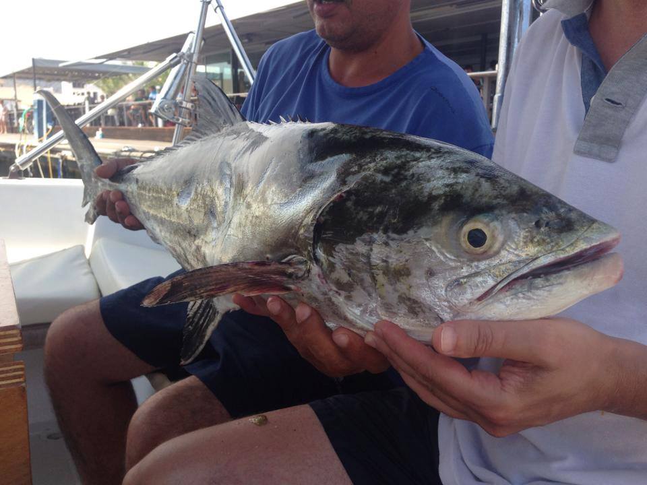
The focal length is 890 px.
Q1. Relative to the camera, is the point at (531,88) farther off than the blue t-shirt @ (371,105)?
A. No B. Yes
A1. A.

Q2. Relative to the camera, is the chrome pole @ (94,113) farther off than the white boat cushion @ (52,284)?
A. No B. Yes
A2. B.

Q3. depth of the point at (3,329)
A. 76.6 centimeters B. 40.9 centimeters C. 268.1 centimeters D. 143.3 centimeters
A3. D.

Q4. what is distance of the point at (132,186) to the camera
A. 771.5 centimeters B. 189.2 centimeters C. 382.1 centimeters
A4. B.

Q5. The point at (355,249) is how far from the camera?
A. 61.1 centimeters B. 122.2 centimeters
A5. B.

